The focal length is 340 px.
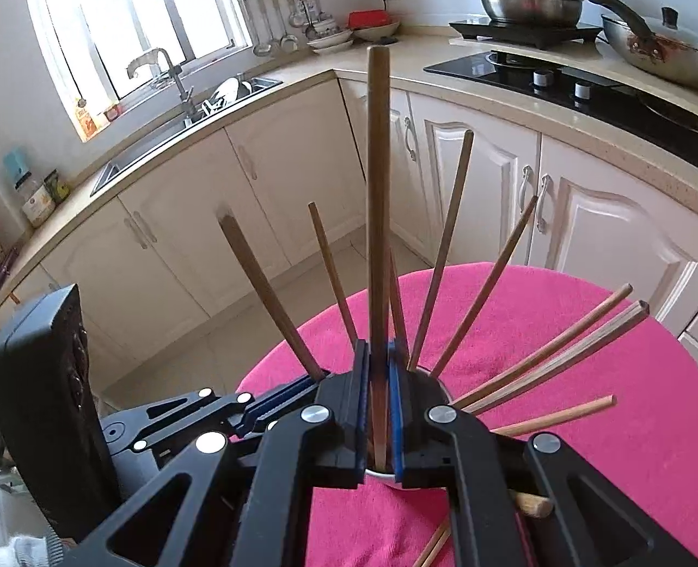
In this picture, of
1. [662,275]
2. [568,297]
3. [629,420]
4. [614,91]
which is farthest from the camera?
[614,91]

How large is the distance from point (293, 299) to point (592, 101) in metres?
1.208

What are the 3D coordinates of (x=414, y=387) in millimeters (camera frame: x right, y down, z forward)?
(19, 30, 94)

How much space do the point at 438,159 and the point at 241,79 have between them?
0.905m

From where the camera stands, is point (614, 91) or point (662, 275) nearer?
point (662, 275)

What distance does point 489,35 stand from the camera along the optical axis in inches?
21.65

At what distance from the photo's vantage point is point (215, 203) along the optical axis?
3.467 feet

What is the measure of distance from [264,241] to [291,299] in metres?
0.259

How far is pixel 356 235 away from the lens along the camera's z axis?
146.0 centimetres

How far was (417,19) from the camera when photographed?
1.152 meters

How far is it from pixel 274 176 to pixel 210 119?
1.009 feet

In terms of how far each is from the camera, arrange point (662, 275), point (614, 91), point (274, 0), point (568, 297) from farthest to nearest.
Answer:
point (274, 0) > point (614, 91) > point (662, 275) > point (568, 297)

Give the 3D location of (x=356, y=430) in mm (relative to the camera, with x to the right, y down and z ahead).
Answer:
(1, 36, 77)

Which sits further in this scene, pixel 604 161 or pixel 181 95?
pixel 181 95

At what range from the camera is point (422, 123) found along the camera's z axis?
2.531 ft

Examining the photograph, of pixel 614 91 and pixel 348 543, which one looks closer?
pixel 348 543

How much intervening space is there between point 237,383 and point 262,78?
46.32 inches

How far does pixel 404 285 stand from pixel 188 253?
96.8cm

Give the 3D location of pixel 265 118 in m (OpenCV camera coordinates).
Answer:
(-0.277, -0.524, 0.973)

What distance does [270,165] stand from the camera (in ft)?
3.550

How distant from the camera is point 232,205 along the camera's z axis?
109.7cm

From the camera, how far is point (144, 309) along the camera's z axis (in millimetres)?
1138

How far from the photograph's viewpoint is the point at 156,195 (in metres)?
0.931
